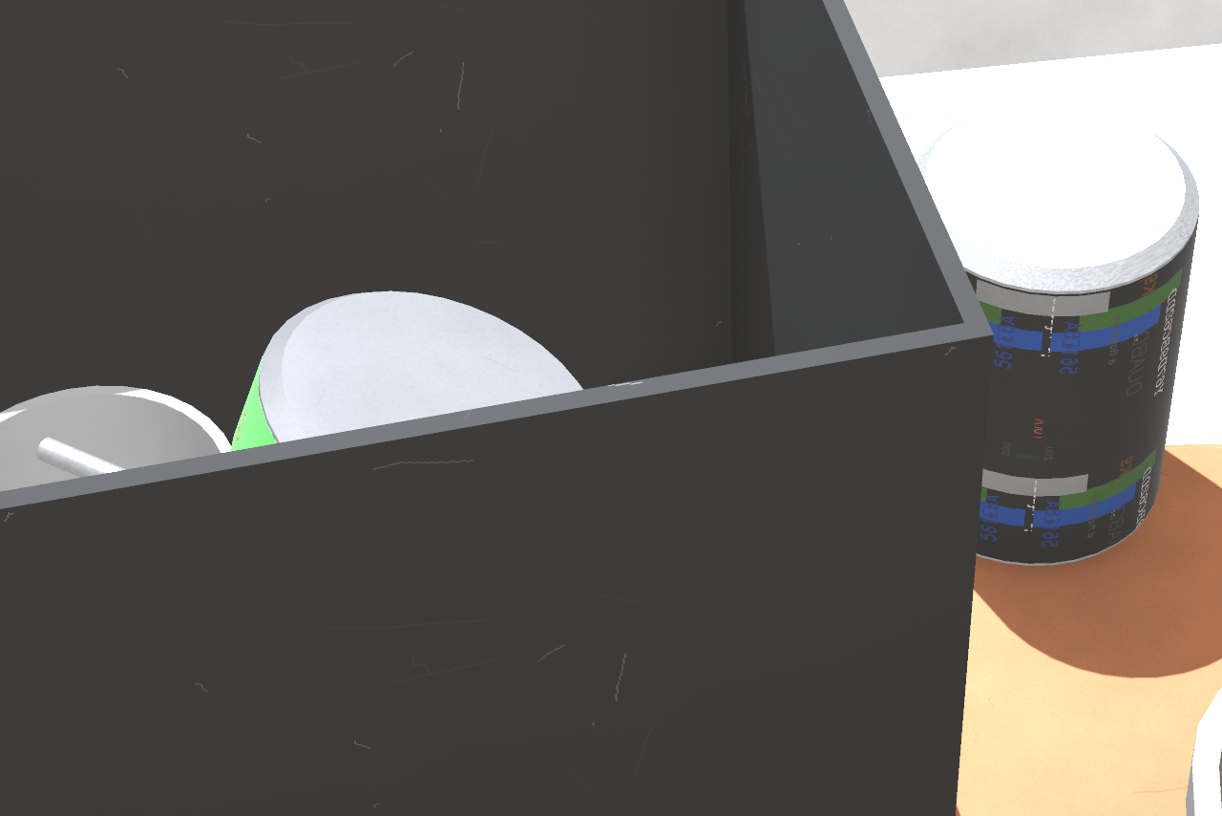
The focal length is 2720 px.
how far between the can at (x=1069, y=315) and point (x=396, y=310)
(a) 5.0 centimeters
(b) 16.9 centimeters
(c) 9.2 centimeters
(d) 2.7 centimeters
b
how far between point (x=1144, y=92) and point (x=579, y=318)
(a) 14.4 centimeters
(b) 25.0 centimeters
b
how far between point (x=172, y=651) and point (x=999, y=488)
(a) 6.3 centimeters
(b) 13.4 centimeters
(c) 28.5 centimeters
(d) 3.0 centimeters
c
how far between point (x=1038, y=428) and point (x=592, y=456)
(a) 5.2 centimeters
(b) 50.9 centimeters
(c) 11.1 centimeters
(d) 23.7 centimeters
d
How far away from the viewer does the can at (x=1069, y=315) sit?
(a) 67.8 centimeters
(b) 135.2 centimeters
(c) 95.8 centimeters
a
